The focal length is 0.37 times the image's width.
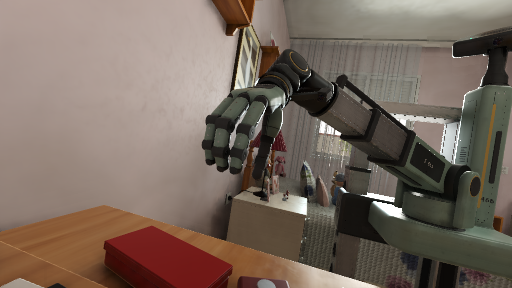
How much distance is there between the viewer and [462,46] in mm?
703

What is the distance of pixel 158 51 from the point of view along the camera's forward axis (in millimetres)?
644

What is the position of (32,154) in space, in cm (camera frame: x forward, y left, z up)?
(38.8, 42.9, -2.0)

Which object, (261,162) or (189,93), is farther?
(189,93)

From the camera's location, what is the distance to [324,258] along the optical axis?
1475mm

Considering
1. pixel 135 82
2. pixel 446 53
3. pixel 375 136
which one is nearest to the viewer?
pixel 375 136

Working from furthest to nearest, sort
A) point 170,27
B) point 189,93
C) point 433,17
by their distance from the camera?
1. point 433,17
2. point 189,93
3. point 170,27

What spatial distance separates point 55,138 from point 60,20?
235 millimetres

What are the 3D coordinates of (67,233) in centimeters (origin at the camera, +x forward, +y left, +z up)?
(34.7, 32.4, -15.4)

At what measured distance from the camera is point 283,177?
2.466 metres

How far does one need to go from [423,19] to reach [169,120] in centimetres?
273.7

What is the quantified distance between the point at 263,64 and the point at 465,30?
89.98 inches

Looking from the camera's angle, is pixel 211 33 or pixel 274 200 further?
pixel 274 200

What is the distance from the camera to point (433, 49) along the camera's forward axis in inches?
99.92

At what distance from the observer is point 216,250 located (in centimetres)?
36.7

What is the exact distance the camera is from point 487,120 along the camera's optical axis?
659 millimetres

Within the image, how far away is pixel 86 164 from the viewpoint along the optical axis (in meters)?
0.486

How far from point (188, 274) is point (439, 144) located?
324.2cm

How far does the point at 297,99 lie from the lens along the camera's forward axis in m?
0.350

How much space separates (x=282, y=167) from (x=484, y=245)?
2053 millimetres

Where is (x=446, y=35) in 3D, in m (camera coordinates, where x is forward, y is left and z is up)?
(2.283, -2.151, 1.225)

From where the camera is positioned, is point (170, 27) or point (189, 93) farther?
point (189, 93)

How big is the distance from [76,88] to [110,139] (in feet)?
0.471
